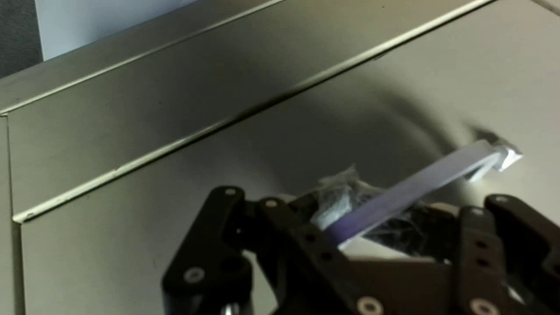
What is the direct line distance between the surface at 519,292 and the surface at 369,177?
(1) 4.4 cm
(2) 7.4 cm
(2)

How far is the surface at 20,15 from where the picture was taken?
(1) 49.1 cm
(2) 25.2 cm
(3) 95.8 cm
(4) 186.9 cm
(3)

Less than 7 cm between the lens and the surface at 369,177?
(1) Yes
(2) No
(2)

